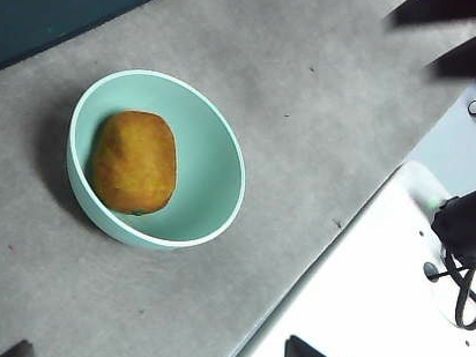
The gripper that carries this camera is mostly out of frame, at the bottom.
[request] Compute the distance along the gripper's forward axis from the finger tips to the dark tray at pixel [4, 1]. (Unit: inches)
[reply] Approximately 11.7 inches
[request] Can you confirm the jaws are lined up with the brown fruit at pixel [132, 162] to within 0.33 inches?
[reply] No
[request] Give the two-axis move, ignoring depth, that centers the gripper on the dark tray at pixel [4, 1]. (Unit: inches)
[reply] 4.4 inches to the left, 3.5 inches up
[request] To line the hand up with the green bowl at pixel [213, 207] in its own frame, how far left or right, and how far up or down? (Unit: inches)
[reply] 1.3 inches to the right, 1.6 inches down
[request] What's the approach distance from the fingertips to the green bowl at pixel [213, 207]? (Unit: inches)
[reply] Approximately 9.1 inches
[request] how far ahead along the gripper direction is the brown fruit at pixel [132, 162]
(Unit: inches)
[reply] Approximately 8.4 inches
